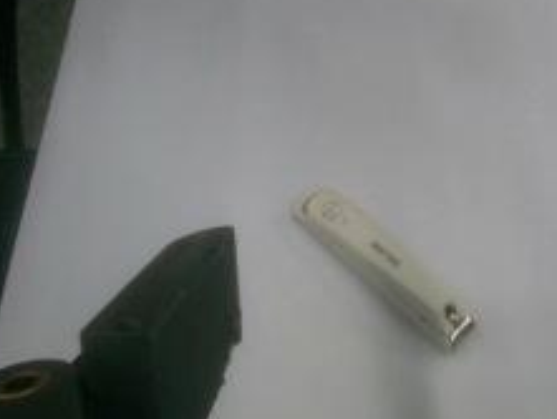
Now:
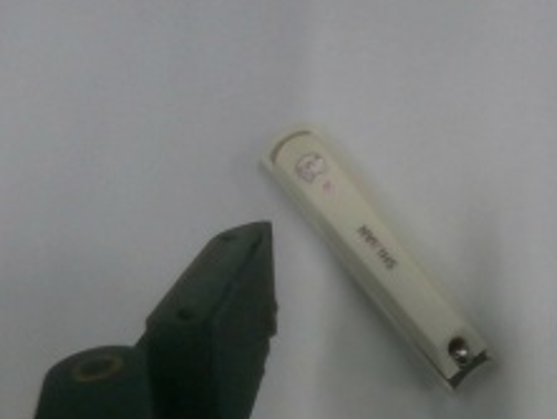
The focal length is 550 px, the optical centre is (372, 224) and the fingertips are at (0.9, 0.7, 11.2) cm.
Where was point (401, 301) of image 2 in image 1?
[406, 284]
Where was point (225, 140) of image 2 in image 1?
[265, 201]
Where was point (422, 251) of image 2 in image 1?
[427, 252]
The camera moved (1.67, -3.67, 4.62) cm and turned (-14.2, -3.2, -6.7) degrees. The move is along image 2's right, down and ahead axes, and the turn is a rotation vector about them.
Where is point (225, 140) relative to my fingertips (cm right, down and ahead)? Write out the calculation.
Same point in image 1: (265, 201)
Lens distortion: small
Corrected for the turn = (265, 201) rotated by (14.2, 3.2, 6.7) degrees = (304, 50)
Shift in y = 50 - 140 = -90 px
Pixels from centre = 50 - 224 = -174 px
Depth = (focal length * move down - pixels from centre * move ahead) / shift = (550 * (-3.67) - (-174) * 4.62) / (-90) = (-2018.5 - (-803.88)) / (-90) = -1214.62 / (-90) = 13.5 cm
Right of the camera = (x - centre x) * depth / focal length = (225 - 372) * 13.5 / 550 = -3.6 cm
Down from the camera = (y - centre y) * depth / focal length = (140 - 224) * 13.5 / 550 = -2.1 cm
From the fingertips = (right, down, depth) - fingertips = (-3.6, -2.1, 13.5) - (0.9, 0.7, 11.2) = (-4.5, -2.8, 2.3) cm
Between the fingers? no
